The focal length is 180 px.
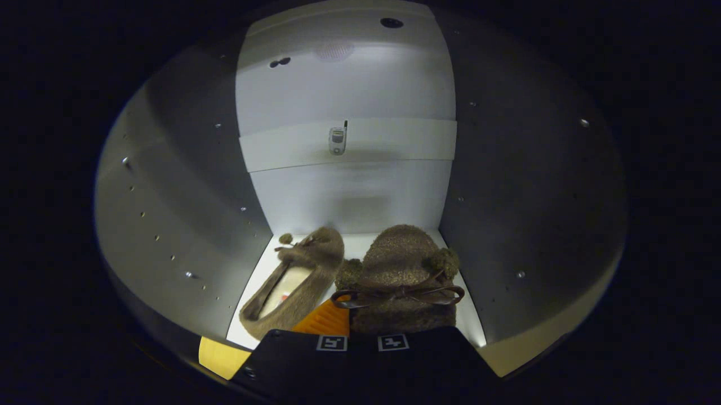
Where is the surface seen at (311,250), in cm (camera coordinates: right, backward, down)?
(-6.9, -22.3, 5.9)

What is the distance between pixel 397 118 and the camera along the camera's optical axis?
219mm

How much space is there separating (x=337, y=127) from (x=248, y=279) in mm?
307

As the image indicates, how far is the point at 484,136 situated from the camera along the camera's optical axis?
16.0 cm

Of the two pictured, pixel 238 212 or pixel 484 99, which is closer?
pixel 484 99

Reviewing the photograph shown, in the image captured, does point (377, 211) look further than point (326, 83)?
Yes

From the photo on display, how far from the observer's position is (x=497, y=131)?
135mm

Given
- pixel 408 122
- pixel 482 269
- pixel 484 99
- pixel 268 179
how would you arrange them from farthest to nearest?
pixel 268 179, pixel 408 122, pixel 482 269, pixel 484 99

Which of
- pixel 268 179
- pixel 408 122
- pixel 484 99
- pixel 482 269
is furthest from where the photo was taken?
pixel 268 179

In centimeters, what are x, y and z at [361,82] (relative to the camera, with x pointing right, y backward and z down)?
(-0.5, -18.9, -19.5)

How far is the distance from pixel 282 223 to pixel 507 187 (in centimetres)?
36.3

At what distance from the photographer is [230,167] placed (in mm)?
219

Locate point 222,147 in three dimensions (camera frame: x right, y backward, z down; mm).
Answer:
(-207, -192, -104)

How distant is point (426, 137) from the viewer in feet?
0.762

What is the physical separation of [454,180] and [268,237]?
0.361 metres

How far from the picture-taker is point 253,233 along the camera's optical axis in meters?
0.283

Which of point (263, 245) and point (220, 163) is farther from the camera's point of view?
point (263, 245)

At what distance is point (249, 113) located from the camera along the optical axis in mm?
204

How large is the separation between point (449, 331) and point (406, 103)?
272 millimetres

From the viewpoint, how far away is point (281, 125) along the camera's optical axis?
22.2 cm

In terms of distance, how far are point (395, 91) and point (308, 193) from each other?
0.735 feet

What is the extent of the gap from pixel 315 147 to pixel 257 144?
9.9 cm

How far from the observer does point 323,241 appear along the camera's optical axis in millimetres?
246
